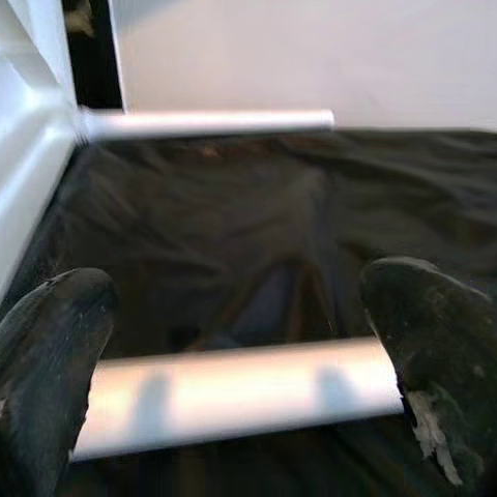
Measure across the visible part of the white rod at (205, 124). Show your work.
Real span ≈ 34.4 cm
Edge pixels: (81, 124), (331, 126)
Span in pixels = sqrt((331 - 81)^2 + (126 - 124)^2) = 250 px
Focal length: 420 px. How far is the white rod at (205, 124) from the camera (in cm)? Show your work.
Distance = focal length * real span / span in pixels = 420 * 34.4 / 250 = 57.8 cm
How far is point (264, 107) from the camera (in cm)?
62.3
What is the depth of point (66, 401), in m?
0.074
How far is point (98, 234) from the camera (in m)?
0.360
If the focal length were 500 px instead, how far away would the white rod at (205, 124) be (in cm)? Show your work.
Distance = focal length * real span / span in pixels = 500 * 34.4 / 250 = 68.8 cm
